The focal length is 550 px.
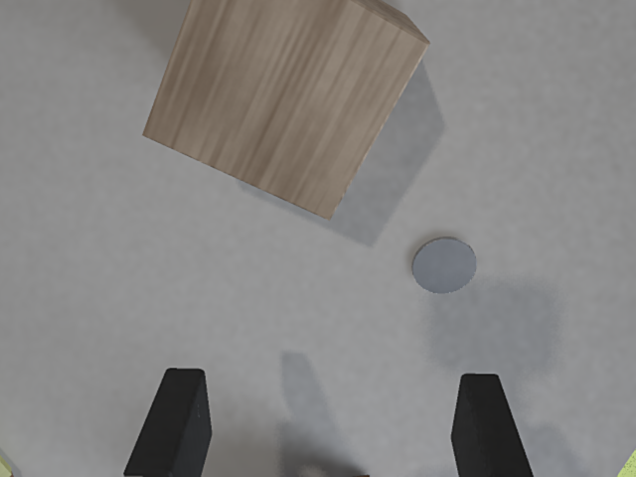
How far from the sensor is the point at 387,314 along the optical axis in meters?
0.214

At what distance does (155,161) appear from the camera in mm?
187

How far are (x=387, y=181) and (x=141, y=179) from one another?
0.083m

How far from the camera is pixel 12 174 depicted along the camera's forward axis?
19.1cm

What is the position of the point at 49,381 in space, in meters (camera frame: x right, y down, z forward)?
(-0.110, 0.059, 0.235)

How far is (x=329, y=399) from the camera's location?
237 millimetres

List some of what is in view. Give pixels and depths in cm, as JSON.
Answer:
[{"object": "coin", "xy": [444, 264], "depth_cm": 20.1}, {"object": "cube", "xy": [285, 90], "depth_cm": 12.5}]

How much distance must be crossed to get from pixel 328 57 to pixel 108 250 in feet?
0.398

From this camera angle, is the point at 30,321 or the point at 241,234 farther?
the point at 30,321

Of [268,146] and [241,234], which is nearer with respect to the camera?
[268,146]

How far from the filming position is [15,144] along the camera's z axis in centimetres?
18.6

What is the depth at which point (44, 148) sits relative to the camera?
18.6cm

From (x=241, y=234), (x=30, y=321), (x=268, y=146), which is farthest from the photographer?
(x=30, y=321)

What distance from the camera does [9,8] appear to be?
6.53 inches

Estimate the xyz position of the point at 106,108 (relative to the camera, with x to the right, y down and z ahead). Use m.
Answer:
(-0.066, -0.041, 0.179)

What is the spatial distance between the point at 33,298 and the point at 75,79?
0.088 metres

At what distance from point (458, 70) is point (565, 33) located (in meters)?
0.033

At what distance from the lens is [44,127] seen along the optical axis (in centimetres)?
18.3
